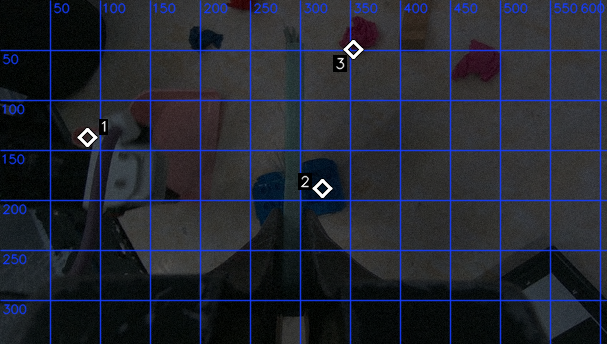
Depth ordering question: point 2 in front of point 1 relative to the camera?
Yes
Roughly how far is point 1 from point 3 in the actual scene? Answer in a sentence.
It comes to 425 millimeters.
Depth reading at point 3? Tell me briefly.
340 millimeters.
